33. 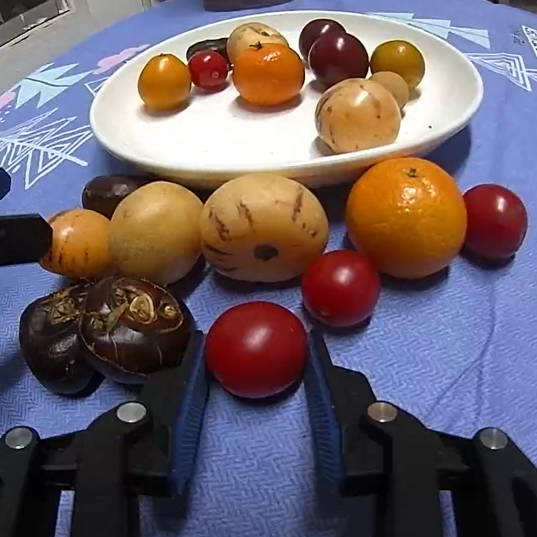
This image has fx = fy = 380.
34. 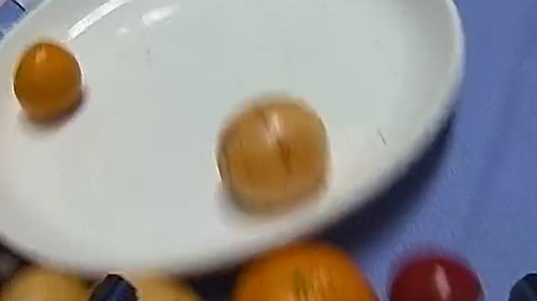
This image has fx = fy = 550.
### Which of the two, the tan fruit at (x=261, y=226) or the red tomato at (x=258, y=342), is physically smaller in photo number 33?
the red tomato

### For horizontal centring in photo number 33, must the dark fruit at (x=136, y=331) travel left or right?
right

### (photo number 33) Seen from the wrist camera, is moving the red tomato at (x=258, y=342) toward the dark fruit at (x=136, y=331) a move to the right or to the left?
left

